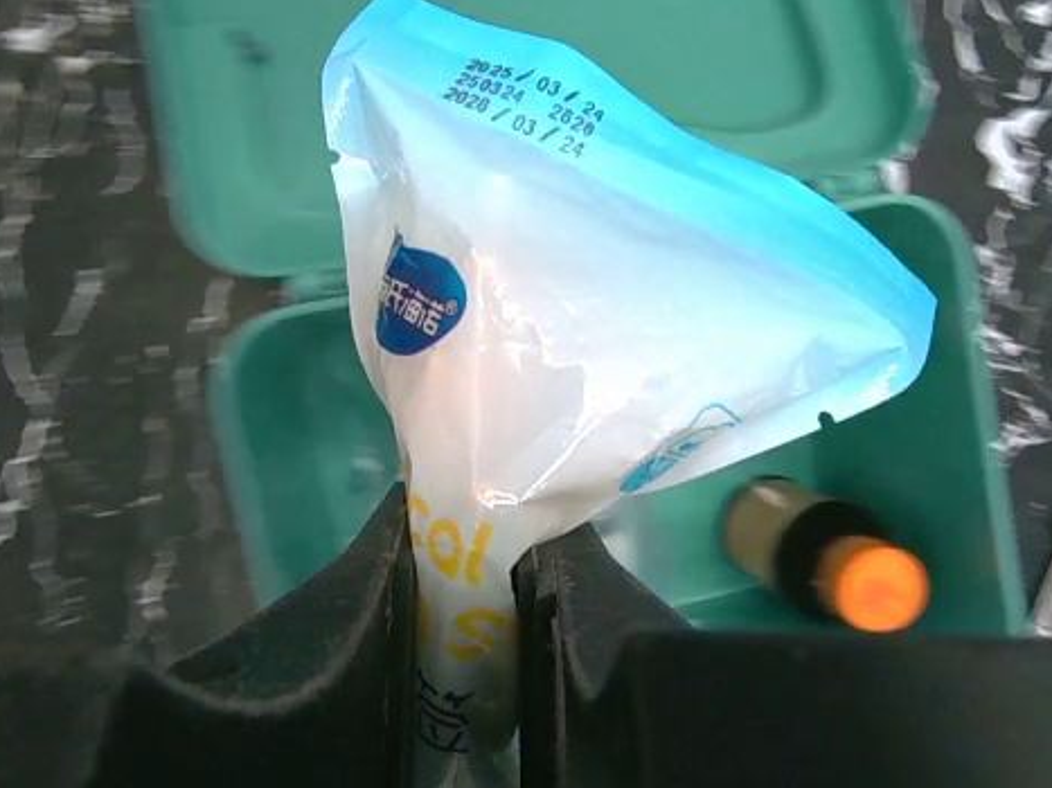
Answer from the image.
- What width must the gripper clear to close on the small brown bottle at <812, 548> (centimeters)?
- 4.2 centimetres.
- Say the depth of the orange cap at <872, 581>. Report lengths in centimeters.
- 28.9 centimetres.
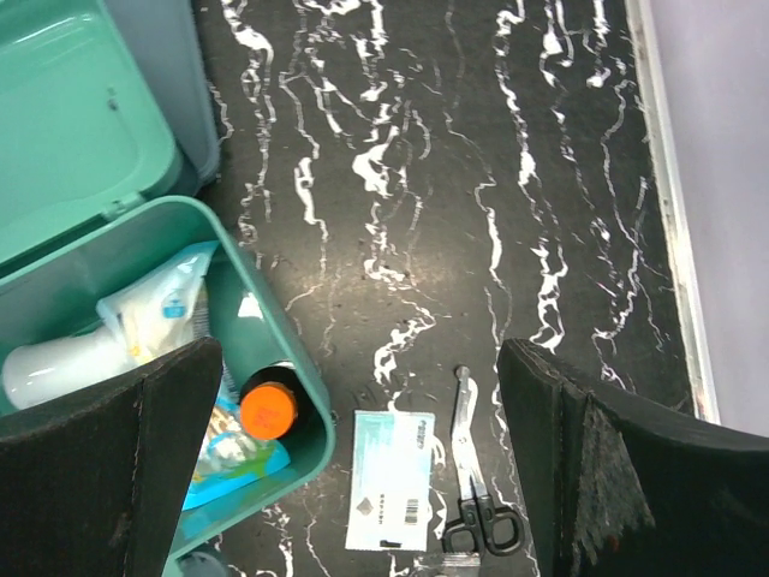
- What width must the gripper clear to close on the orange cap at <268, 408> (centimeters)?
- 3.0 centimetres.
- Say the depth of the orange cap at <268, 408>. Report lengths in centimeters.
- 25.1 centimetres.
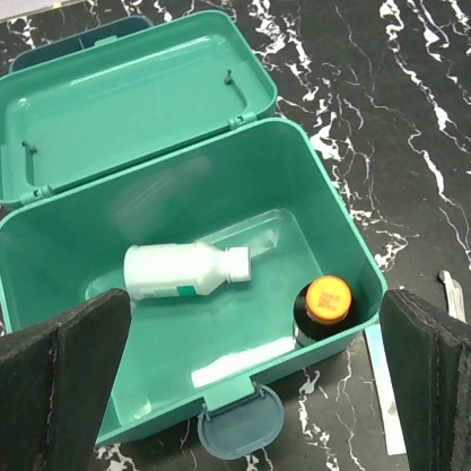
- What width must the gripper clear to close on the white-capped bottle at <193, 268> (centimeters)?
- 4.1 centimetres.
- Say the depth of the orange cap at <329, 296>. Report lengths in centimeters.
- 28.4 centimetres.
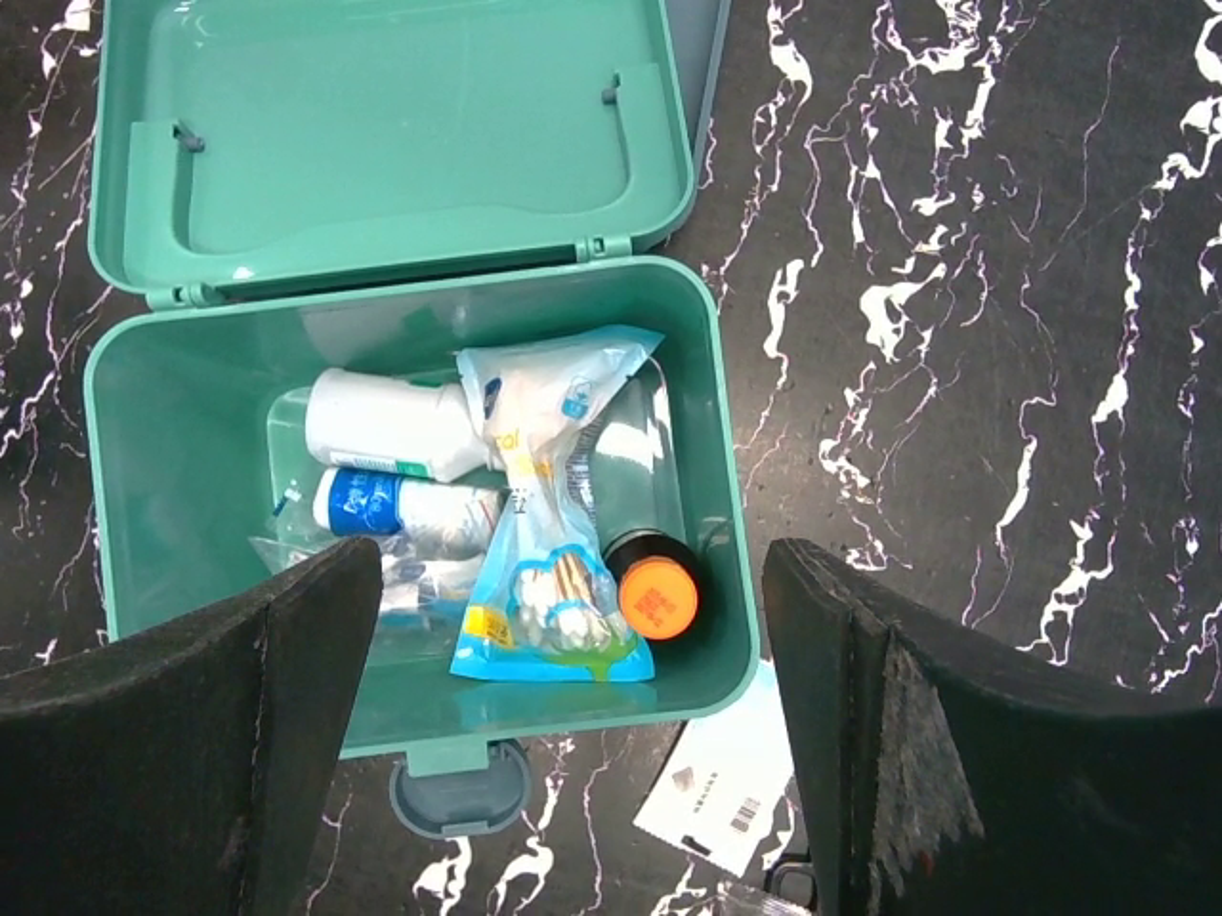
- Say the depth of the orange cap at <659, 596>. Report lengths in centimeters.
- 27.5 centimetres.
